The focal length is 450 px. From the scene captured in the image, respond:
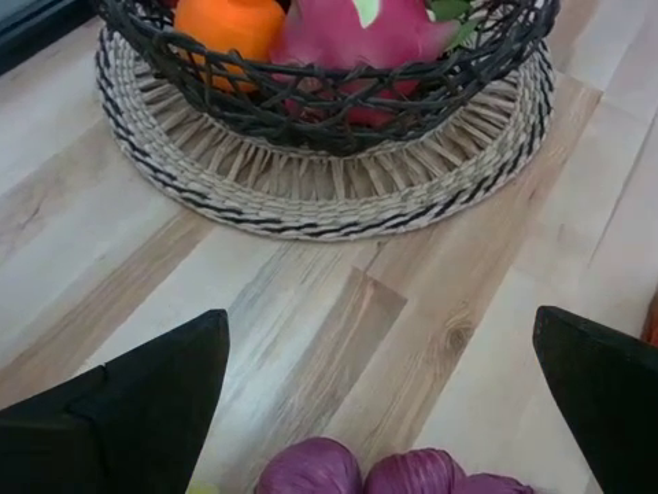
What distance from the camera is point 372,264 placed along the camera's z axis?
28.7cm

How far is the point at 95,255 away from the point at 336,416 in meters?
0.180

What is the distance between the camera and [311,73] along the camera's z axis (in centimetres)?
21.5

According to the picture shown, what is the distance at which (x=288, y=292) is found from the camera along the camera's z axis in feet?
0.905

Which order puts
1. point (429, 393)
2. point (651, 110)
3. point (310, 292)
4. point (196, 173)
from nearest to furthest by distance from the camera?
point (429, 393) → point (310, 292) → point (196, 173) → point (651, 110)

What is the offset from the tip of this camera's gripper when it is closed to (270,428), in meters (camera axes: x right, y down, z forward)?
(-0.044, 0.077, 0.129)

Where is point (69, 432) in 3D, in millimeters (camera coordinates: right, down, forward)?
(-32, 23, 55)

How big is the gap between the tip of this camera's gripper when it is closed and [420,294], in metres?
0.175

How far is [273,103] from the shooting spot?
0.236 metres

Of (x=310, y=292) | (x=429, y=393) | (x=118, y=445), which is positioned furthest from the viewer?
(x=310, y=292)

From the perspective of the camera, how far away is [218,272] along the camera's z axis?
0.281 m

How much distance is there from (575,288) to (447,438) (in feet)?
0.428

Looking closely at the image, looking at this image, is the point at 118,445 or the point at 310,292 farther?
the point at 310,292

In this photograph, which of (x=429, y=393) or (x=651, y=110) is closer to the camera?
(x=429, y=393)

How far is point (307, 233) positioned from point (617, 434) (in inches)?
8.96

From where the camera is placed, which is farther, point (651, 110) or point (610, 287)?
point (651, 110)

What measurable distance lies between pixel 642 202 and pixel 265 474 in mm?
314

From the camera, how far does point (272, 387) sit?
0.814 ft

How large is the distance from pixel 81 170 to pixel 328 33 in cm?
19.7

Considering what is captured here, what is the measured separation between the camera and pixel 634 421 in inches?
2.86

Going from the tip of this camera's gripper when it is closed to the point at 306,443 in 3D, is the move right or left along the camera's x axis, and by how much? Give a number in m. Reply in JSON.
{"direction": "left", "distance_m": 0.023}

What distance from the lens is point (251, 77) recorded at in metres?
0.228

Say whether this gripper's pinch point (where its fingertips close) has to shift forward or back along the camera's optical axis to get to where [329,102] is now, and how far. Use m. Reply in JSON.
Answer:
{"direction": "forward", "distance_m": 0.115}

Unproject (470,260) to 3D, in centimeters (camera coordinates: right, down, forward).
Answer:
(9.4, 0.9, 29.0)

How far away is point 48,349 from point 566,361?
26.7cm

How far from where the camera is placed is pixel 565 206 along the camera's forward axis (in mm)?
313

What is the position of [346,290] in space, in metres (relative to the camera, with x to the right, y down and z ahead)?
(0.011, 0.027, 0.278)
